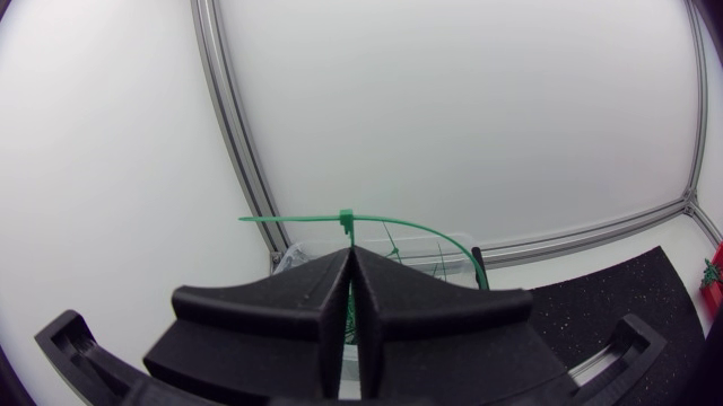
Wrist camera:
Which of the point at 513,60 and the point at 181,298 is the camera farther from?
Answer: point at 513,60
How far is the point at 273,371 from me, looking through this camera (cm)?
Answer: 3.2
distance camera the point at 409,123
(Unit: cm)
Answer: 41.5
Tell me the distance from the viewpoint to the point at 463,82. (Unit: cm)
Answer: 36.4
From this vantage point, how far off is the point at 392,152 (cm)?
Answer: 44.5
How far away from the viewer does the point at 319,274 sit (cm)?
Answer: 6.9
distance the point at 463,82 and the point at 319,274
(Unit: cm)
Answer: 40.0
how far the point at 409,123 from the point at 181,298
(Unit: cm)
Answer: 41.9
